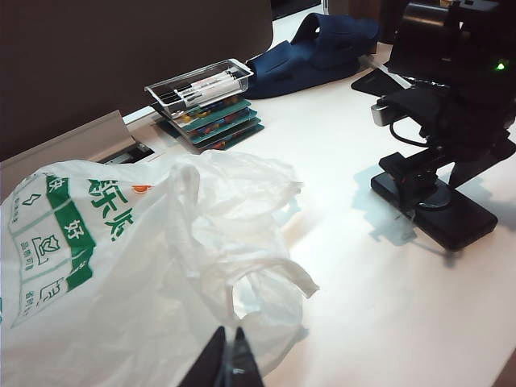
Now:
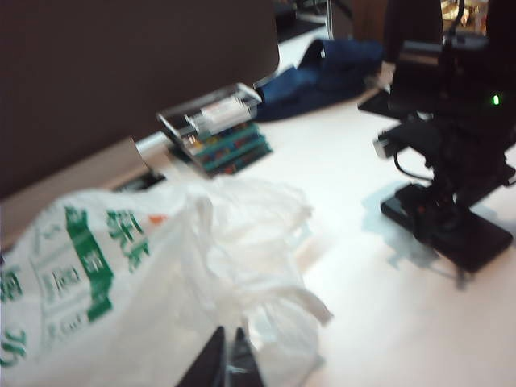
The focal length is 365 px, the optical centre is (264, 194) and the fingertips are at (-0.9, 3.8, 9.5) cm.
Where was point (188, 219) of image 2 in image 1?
[174, 187]
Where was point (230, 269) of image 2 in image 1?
[216, 238]
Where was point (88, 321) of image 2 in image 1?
[67, 288]
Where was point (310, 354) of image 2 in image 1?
[294, 324]
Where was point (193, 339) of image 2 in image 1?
[176, 308]
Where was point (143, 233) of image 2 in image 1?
[126, 202]
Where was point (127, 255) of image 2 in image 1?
[110, 223]
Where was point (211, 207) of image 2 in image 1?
[198, 177]
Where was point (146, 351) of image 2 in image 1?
[127, 318]
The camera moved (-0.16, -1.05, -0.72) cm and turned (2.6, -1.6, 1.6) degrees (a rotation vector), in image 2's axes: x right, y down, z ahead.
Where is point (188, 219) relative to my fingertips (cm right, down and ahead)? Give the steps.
Same point in image 1: (174, 187)
Lens distortion: small
With the camera's turn undone = (174, 187) rotated by (-2.6, 1.6, -1.6) degrees = (185, 206)
Parallax in y = 206 − 219 = -13 px
Pixels from centre = 206 − 194 = 12 px
Depth = (focal length × move down − pixels from centre × move ahead) / parallax = (365 × (-1.05) − 12 × (-0.72)) / (-13) = (-383.25 − (-8.64)) / (-13) = -374.61 / (-13) = 28.8 cm
Right of the camera = (x − centre x) × depth / focal length = (188 − 264) × 28.8 / 365 = -6.0 cm
Down from the camera = (y − centre y) × depth / focal length = (219 − 194) × 28.8 / 365 = 2.0 cm
Offset = (right, down, depth) − fingertips = (-6.0, 2.0, 28.8) − (-0.9, 3.8, 9.5) = (-5.1, -1.8, 19.3) cm
Would the fingertips close on that exact spot? no
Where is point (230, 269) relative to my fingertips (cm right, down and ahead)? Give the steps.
Same point in image 1: (216, 238)
Lens distortion: small
With the camera's turn undone = (216, 238) rotated by (-2.6, 1.6, -1.6) degrees = (228, 256)
Parallax in y = 256 − 269 = -13 px
Pixels from centre = 256 − 194 = 62 px
Depth = (focal length × move down − pixels from centre × move ahead) / parallax = (365 × (-1.05) − 62 × (-0.72)) / (-13) = (-383.25 − (-44.64)) / (-13) = -338.61 / (-13) = 26.0 cm
Right of the camera = (x − centre x) × depth / focal length = (230 − 264) × 26.0 / 365 = -2.4 cm
Down from the camera = (y − centre y) × depth / focal length = (269 − 194) × 26.0 / 365 = 5.3 cm
Offset = (right, down, depth) − fingertips = (-2.4, 5.3, 26.0) − (-0.9, 3.8, 9.5) = (-1.5, 1.5, 16.5) cm
Would the fingertips close on that exact spot? no
